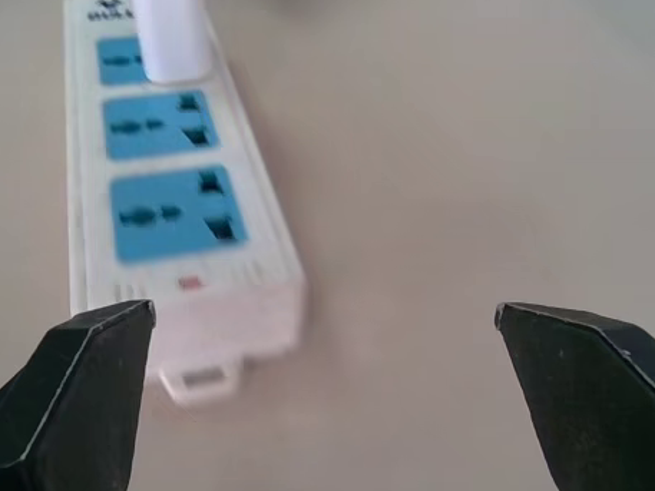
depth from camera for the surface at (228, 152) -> 0.183 metres.
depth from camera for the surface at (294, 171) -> 0.234 metres.
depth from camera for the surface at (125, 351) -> 0.085 metres.
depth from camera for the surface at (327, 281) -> 0.196 metres.
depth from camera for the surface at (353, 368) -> 0.173 metres.
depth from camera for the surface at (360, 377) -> 0.171 metres.
